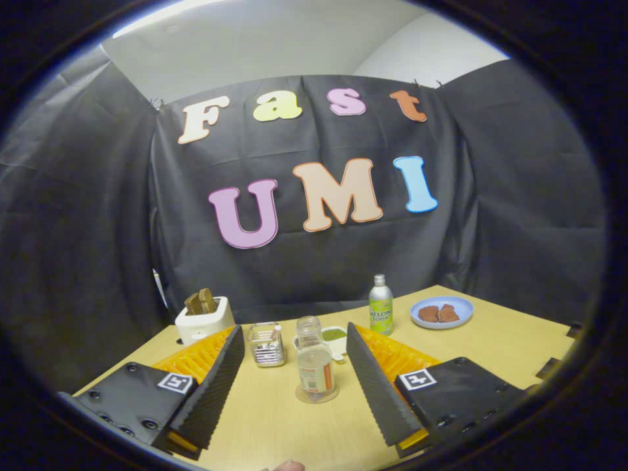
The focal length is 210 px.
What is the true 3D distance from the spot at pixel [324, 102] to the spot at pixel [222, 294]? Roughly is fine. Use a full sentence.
distance from the spot at pixel [324, 102] to the spot at pixel [222, 294] is roughly 1116 mm

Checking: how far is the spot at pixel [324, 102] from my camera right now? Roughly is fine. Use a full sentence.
The distance between the lens and the spot at pixel [324, 102] is 862 mm.

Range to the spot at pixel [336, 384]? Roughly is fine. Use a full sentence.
In this image, the depth of the spot at pixel [336, 384] is roughly 302 mm.

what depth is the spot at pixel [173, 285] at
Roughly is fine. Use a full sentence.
Looking through the camera, the spot at pixel [173, 285] is about 751 mm away.

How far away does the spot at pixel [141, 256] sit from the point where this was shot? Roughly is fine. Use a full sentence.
Measured from the camera, the spot at pixel [141, 256] is 658 mm away.

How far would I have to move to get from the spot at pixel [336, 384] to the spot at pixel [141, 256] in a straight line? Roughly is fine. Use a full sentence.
The vector from the spot at pixel [336, 384] to the spot at pixel [141, 256] has a length of 853 mm.

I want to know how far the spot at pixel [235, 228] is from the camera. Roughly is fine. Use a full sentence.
The range from the camera to the spot at pixel [235, 228] is 793 mm.

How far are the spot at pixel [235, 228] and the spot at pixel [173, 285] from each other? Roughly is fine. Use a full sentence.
As the crow flies, the spot at pixel [235, 228] to the spot at pixel [173, 285] is 408 mm.

